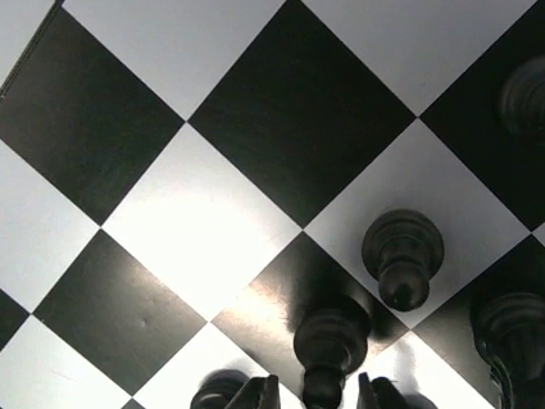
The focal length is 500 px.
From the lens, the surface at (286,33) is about 0.092 m away.
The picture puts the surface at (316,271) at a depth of 0.104 m.
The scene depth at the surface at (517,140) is 0.087 m.
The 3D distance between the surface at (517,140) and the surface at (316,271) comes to 0.046 m.
